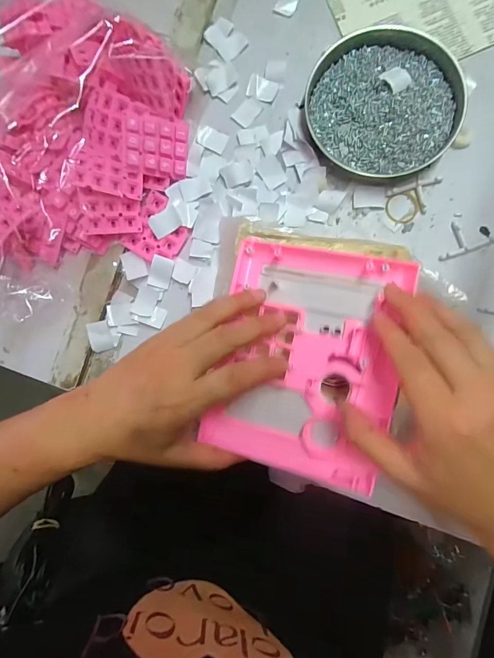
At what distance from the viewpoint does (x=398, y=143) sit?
0.32 m

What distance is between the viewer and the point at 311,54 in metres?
0.35

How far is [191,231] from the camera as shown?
1.115ft

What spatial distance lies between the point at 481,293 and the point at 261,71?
11.73 inches

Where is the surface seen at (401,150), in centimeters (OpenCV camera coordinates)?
(14.0, -16.2, 32.2)

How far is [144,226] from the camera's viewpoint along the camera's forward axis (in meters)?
0.33

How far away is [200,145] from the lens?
34.8 cm

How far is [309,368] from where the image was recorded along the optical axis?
0.27 metres

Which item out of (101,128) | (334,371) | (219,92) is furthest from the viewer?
(219,92)

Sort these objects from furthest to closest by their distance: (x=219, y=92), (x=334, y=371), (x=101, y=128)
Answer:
1. (x=219, y=92)
2. (x=101, y=128)
3. (x=334, y=371)

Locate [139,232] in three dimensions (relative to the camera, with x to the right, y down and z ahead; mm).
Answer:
(-101, -90, 332)

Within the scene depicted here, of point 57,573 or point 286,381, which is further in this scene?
point 57,573

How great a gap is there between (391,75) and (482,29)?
0.10 m

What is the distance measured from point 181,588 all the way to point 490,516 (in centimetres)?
20.5

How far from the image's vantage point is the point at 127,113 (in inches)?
12.09

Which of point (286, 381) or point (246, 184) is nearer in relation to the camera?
point (286, 381)

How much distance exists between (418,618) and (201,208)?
108.9 cm

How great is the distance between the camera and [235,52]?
35.4cm

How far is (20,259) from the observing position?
0.34 m

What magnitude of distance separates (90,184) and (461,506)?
1.157ft

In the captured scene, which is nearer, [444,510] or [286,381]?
[444,510]

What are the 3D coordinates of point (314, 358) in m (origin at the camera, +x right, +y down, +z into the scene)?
(0.052, 0.023, 0.270)

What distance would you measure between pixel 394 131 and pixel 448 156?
57mm
